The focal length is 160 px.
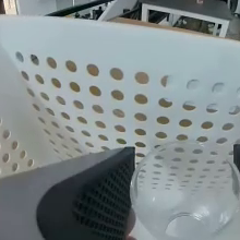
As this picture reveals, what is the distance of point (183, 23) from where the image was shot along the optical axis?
2887 millimetres

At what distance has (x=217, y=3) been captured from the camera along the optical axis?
51.60 inches

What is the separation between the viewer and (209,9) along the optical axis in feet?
3.665

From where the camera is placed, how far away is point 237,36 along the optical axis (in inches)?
99.76
